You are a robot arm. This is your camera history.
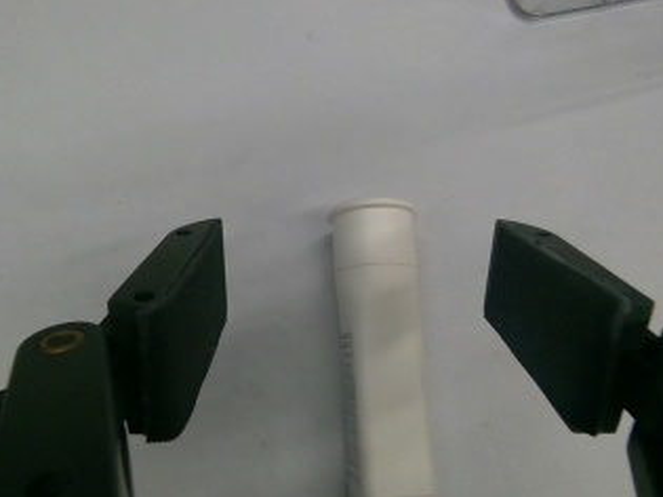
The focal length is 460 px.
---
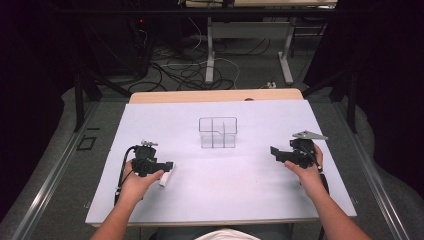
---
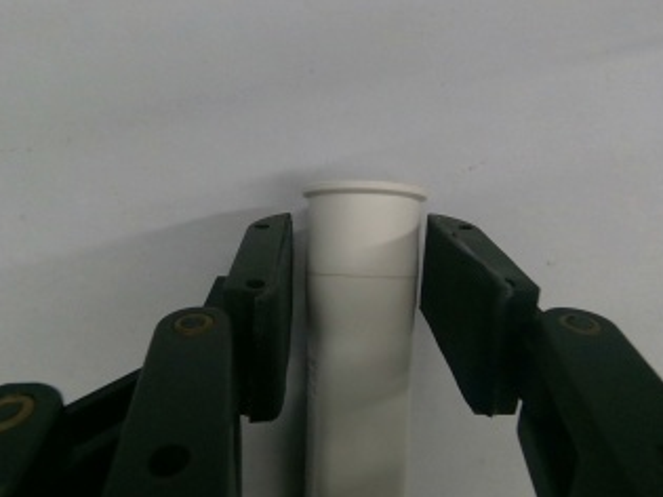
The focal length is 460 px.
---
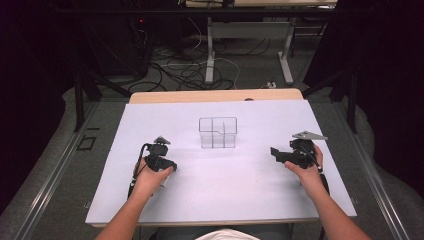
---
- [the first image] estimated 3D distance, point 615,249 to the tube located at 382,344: 10.2 centimeters
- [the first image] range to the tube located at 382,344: 12.8 centimeters
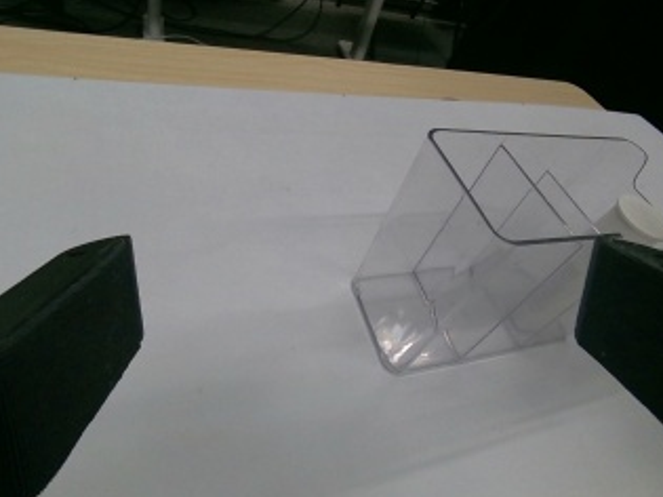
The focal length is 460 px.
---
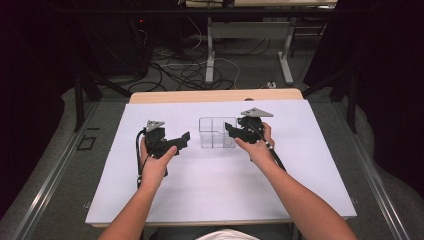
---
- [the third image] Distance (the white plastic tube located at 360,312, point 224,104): 6.2 centimeters
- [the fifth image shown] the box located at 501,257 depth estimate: 15.5 centimeters
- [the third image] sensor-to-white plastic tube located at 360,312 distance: 8.7 centimeters
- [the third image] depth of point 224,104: 11.1 centimeters
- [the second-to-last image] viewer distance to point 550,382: 24.7 centimeters
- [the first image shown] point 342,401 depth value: 13.6 centimeters
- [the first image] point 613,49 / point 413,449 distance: 18.5 centimeters
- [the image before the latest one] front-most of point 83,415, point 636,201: point 83,415
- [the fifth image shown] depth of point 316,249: 26.1 centimeters
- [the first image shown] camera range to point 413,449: 12.6 centimeters
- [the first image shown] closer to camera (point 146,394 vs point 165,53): point 146,394
